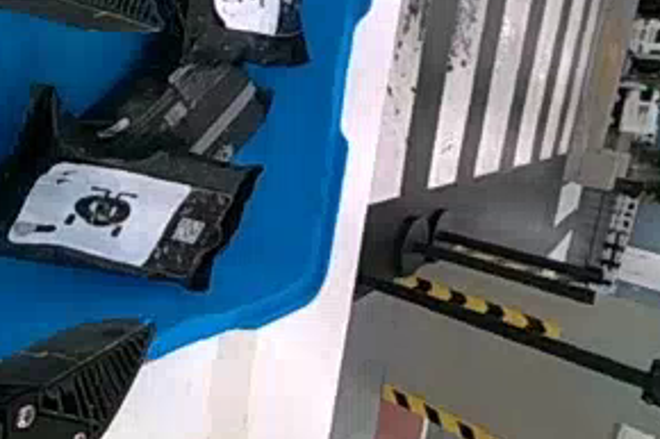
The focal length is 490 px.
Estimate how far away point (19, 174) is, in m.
0.210
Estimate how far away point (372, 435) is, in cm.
278.1
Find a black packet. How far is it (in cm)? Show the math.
Position in the image: (137, 217)
Edges: (1, 165), (220, 249)
Size in pixels = sqrt((220 - 1)^2 + (249 - 165)^2) = 235 px
Physical size ≈ 11.3 cm
Depth = focal length * physical size / size in pixels = 490 * 11.3 / 235 = 23.6 cm
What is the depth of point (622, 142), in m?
8.152
